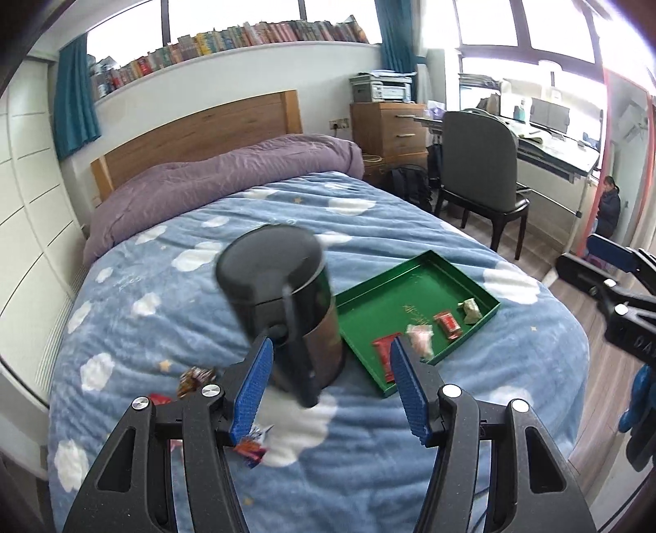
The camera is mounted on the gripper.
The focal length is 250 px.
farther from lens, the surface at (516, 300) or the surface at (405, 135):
surface at (405, 135)
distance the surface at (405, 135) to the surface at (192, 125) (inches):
60.1
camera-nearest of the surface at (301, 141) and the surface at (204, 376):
surface at (204, 376)
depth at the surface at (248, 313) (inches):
9.2
